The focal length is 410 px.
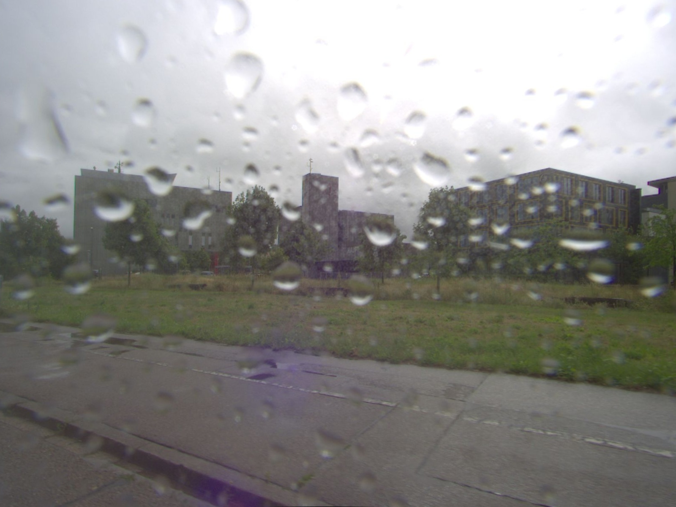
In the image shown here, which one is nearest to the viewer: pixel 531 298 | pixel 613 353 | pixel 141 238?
pixel 613 353

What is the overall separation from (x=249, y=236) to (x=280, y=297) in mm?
5726

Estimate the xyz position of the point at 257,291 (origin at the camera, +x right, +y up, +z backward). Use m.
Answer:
(-5.05, -2.30, -25.86)

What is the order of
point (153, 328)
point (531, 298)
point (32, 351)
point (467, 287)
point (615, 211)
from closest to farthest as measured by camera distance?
point (32, 351), point (153, 328), point (531, 298), point (467, 287), point (615, 211)

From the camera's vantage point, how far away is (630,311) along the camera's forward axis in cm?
1619

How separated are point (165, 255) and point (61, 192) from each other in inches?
1611

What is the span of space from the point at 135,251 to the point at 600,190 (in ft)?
221

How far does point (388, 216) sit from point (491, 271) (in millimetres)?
26939

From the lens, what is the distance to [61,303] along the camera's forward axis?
16361 mm

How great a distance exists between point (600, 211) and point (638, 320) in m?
63.1

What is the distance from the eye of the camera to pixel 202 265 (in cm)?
6646

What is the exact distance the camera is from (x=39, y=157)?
1317 centimetres

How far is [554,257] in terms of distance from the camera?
38.7 meters

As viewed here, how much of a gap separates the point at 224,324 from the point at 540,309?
12792 millimetres

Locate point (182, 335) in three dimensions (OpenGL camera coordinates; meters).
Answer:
(-3.30, -1.67, -8.65)

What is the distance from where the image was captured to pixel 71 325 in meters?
10.4

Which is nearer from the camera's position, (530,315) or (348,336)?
(348,336)

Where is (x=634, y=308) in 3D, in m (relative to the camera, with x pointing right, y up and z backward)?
(11.39, -2.04, -16.45)

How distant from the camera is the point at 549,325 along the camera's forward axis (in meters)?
11.6

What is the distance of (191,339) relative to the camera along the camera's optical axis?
27.3ft

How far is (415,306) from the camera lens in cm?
1727

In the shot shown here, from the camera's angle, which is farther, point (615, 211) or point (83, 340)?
point (615, 211)

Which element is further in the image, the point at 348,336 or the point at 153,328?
the point at 153,328
